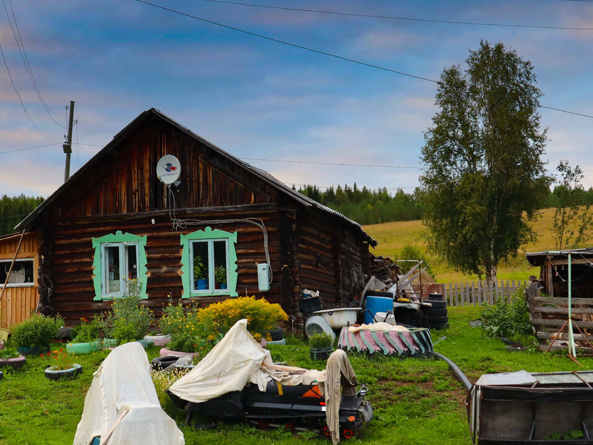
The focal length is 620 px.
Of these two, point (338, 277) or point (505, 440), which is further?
point (338, 277)

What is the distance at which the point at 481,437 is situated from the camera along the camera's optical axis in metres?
7.55

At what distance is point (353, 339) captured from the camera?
13644 millimetres

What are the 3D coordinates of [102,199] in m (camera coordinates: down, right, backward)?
(-0.68, -5.75, -18.10)

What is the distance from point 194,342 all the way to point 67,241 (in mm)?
6605

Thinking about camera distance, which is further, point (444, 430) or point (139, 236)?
point (139, 236)

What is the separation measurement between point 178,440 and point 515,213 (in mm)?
26333

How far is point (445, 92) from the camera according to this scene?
3249cm

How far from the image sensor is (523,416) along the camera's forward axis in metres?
7.69

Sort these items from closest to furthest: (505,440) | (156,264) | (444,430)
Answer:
(505,440) < (444,430) < (156,264)

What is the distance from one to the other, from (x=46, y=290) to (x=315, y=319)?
27.2 feet

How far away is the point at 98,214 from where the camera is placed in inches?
713

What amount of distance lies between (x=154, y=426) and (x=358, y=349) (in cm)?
639

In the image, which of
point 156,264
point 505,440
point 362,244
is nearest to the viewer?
point 505,440

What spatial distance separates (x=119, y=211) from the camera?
710 inches

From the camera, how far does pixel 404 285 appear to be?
84.4ft

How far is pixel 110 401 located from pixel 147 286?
30.8 ft

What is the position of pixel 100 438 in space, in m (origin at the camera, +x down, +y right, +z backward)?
(2.93, -2.66, -8.23)

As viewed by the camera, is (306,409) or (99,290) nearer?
(306,409)

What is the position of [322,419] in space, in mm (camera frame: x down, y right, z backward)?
(3045, 397, -9498)

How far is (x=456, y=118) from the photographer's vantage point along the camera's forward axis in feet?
105

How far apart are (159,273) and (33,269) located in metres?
5.09

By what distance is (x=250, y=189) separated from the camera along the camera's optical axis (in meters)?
17.2
